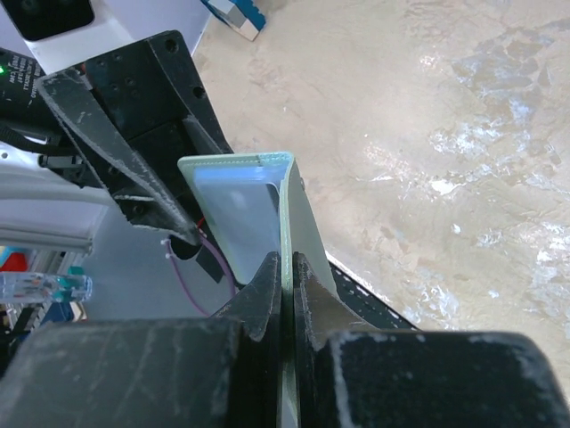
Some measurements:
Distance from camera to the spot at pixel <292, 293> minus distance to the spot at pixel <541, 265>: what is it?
-207 millimetres
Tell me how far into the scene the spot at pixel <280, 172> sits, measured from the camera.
165 millimetres
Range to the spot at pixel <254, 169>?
174 millimetres
